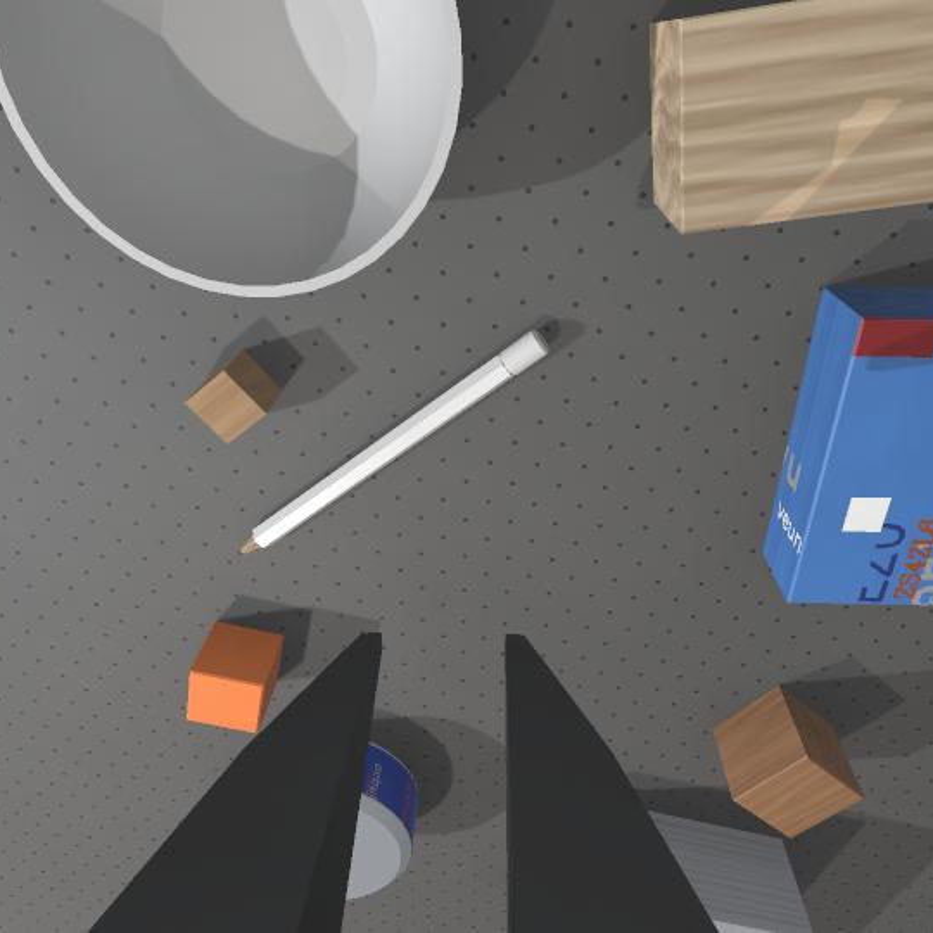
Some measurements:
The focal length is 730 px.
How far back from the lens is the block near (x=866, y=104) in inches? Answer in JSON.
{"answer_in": 6.5}
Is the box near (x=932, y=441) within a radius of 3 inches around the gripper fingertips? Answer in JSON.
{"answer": false}
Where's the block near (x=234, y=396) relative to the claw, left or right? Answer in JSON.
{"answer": "left"}
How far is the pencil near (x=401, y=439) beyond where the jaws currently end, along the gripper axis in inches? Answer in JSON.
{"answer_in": 4.0}
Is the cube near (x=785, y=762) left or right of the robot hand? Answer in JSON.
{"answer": "right"}
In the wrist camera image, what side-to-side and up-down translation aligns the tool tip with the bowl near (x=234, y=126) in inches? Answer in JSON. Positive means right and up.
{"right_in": -2.5, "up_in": 3.9}
